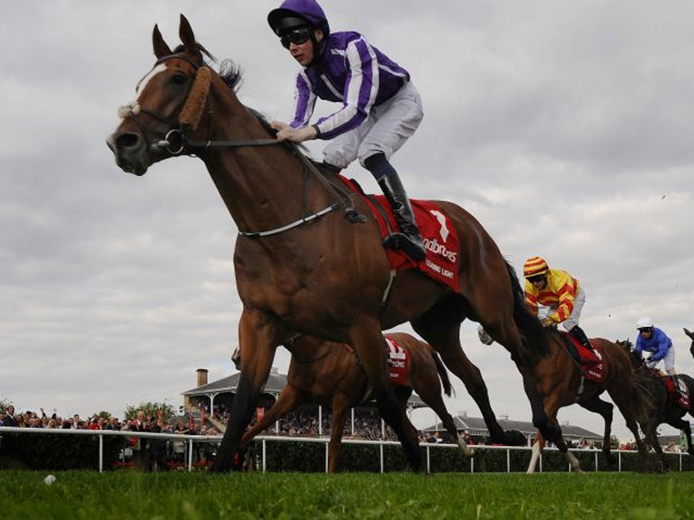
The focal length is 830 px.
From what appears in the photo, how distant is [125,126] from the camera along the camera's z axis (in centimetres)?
464

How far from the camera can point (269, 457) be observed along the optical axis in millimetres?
13297

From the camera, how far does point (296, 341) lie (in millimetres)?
9195

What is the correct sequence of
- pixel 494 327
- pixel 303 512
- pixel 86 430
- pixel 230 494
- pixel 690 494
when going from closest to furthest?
pixel 303 512 < pixel 230 494 < pixel 690 494 < pixel 494 327 < pixel 86 430

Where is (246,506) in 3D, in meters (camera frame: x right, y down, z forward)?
(-0.32, 0.80, 2.67)

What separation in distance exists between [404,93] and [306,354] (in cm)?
392

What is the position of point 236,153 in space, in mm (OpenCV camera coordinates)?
(-695, -667, 5199)

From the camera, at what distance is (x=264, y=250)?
5137 millimetres

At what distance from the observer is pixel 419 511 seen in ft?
8.99

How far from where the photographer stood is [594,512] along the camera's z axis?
312 cm

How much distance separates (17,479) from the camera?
194 inches

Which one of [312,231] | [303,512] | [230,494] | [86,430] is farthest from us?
[86,430]

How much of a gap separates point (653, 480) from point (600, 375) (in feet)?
15.3

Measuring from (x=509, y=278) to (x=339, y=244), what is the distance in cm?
278

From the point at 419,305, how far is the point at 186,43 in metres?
2.52

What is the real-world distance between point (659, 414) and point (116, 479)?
10.4 metres

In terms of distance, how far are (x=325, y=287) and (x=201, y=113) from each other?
1.30 m

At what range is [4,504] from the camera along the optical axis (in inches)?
103

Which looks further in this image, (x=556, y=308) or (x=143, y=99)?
(x=556, y=308)

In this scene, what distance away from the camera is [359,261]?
523cm

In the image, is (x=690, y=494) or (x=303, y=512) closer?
(x=303, y=512)

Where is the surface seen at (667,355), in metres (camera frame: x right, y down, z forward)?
(5.65, 1.69, 14.61)

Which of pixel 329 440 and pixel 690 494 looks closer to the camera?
pixel 690 494
